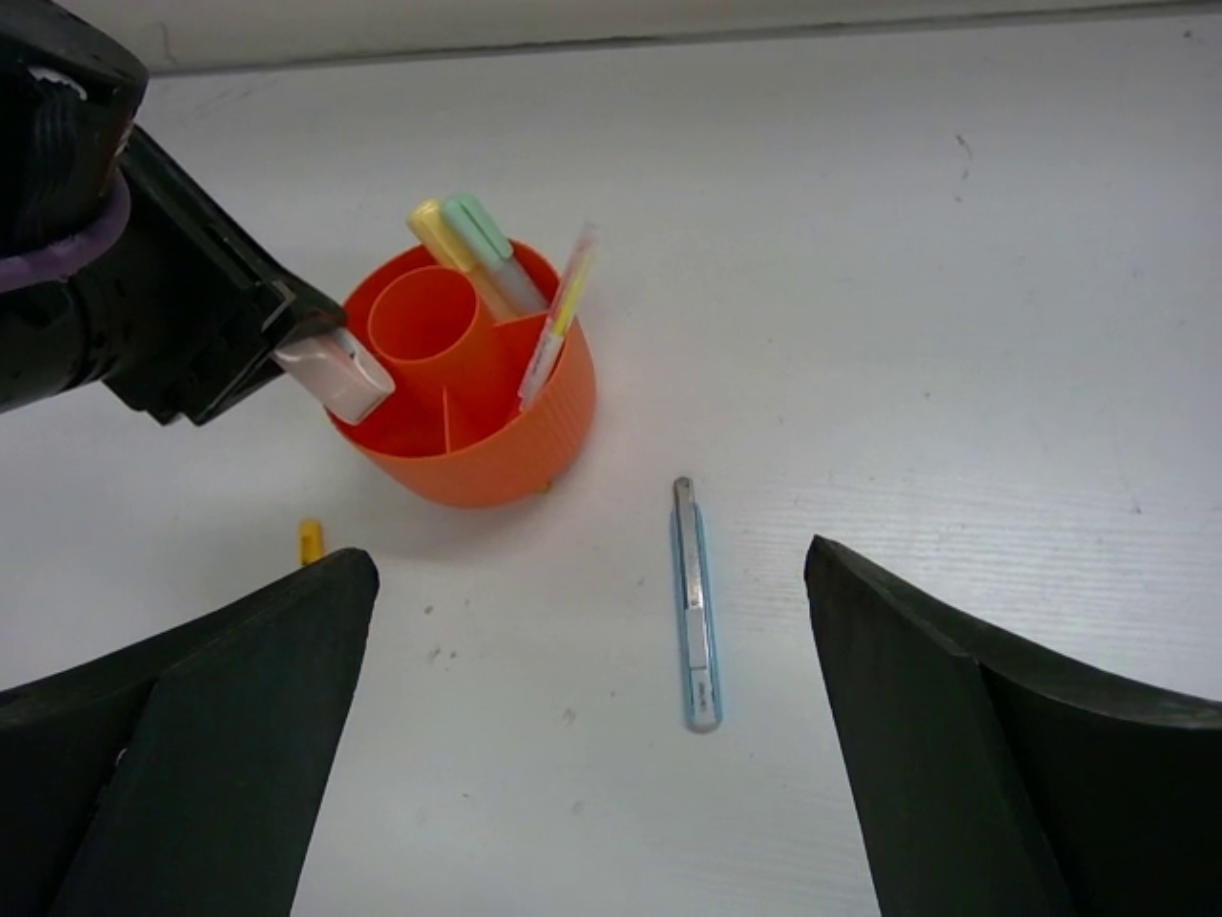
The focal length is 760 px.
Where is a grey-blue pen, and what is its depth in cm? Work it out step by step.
Pixel: (697, 648)
Endpoints: (684, 478), (705, 731)
Apparent size = sqrt((705 - 684)**2 + (731 - 478)**2) = 254 px
Physical size ~ 14.3 cm
Depth = focal length * physical size / apparent size = 760 * 14.3 / 254 = 42.8 cm
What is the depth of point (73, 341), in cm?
23.1
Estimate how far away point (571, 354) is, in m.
0.41
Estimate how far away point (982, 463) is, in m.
0.42
